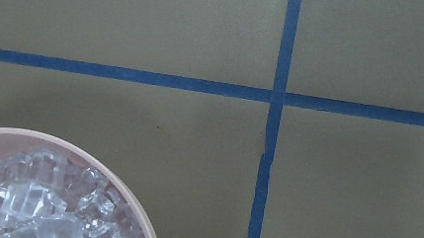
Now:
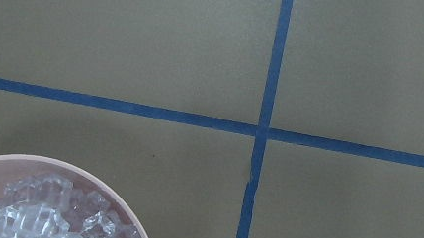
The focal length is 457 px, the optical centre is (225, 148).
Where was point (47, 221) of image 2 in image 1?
[40, 201]
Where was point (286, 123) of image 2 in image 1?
[304, 87]
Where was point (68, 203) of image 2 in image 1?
[62, 181]
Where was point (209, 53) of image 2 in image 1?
[216, 10]
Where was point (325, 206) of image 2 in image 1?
[350, 179]
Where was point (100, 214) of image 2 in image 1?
[96, 192]
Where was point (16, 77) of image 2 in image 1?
[9, 46]
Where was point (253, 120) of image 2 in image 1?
[267, 84]
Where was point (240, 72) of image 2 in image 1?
[252, 30]
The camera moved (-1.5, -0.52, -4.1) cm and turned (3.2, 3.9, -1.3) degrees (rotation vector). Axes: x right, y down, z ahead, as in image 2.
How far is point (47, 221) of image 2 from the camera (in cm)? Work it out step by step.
Same point in image 1: (40, 201)
Lens distortion: small
With the camera's turn undone = (40, 201) rotated by (-3.2, -3.9, 1.3) degrees = (0, 224)
Parallax in x = 0 - 47 = -47 px
Pixels from centre = 0 - 225 = -225 px
Depth = (focal length * move right - pixels from centre * move ahead) / parallax = (457 * (-1.5) - (-225) * (-4.1)) / (-47) = (-685.5 - 922.5) / (-47) = -1608 / (-47) = 34.2 cm
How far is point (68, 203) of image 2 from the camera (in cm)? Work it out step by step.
Same point in image 1: (62, 181)
Lens distortion: small
With the camera's turn undone = (62, 181) rotated by (-3.2, -3.9, 1.3) degrees = (24, 204)
Parallax in x = 24 - 68 = -44 px
Pixels from centre = 24 - 225 = -201 px
Depth = (focal length * move right - pixels from centre * move ahead) / parallax = (457 * (-1.5) - (-201) * (-4.1)) / (-44) = (-685.5 - 824.1) / (-44) = -1509.6 / (-44) = 34.3 cm
